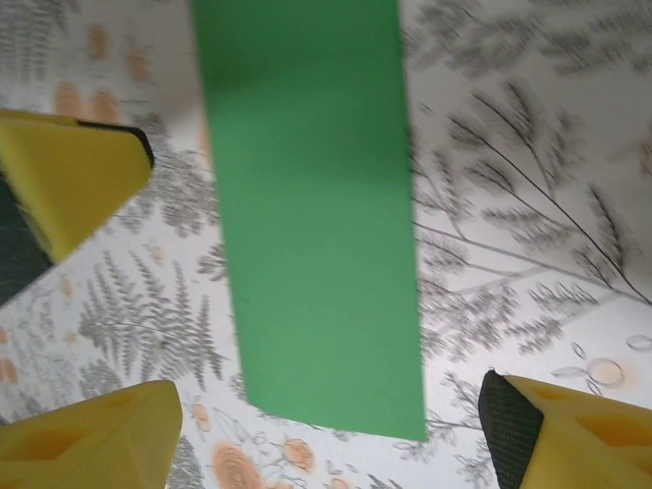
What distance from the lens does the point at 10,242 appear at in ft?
0.30

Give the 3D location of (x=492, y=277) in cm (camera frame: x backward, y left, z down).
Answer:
(-13.6, -5.6, 1.1)

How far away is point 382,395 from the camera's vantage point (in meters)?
0.17

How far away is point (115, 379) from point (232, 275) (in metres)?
0.16

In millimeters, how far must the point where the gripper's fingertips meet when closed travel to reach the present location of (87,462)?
51

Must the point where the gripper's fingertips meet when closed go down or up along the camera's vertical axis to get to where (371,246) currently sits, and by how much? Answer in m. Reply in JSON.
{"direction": "up", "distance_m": 0.035}

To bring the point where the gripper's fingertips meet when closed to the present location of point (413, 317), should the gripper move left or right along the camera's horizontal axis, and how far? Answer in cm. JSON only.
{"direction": "right", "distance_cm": 3.1}

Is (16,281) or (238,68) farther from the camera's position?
(238,68)

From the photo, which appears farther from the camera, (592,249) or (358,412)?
(358,412)

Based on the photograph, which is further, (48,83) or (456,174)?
(48,83)

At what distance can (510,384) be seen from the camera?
0.08 meters

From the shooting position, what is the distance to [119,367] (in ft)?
0.93

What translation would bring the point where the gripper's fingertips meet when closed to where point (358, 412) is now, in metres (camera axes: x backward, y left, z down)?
(-0.084, -0.012, 0.039)

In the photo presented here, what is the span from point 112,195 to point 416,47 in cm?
10.7

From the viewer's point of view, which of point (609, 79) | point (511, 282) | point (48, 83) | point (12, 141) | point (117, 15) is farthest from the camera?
point (48, 83)

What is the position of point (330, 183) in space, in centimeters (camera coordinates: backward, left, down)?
(-16.3, -0.1, -2.5)

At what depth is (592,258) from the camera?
119mm

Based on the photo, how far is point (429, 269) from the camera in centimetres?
14.7

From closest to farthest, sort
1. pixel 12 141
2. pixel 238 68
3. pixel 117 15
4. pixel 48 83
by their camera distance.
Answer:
pixel 12 141 < pixel 238 68 < pixel 117 15 < pixel 48 83

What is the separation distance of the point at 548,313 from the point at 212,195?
0.16 m

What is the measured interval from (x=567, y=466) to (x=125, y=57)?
255 mm

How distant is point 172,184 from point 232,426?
0.460ft

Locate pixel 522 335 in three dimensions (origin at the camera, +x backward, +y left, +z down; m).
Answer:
(-0.134, -0.065, 0.031)

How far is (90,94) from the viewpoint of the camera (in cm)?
24.1

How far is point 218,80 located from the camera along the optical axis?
0.604 feet

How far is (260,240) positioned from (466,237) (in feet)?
0.31

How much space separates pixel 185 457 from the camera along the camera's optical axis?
10.19 inches
